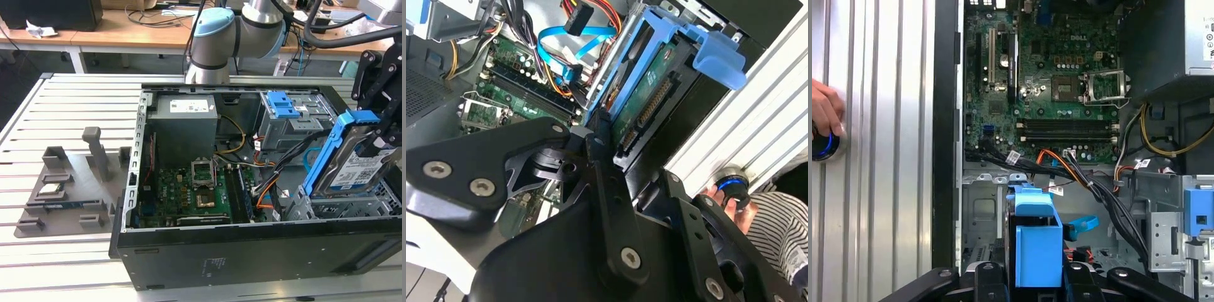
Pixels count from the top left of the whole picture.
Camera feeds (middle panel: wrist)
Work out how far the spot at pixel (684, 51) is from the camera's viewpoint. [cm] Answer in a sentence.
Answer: Along the camera's viewing axis, the spot at pixel (684, 51) is 11.2 cm out.
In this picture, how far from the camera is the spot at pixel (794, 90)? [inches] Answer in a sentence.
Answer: From where the picture was taken, the spot at pixel (794, 90) is about 15.4 in away.
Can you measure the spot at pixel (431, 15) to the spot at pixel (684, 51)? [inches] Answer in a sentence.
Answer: A straight line from the spot at pixel (431, 15) to the spot at pixel (684, 51) would be 8.6 in long.
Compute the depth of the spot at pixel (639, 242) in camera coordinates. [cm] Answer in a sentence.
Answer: The spot at pixel (639, 242) lies at roughly 7.0 cm from the camera.
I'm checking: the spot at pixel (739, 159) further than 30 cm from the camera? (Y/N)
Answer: Y.
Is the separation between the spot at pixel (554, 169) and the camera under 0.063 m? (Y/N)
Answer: N.
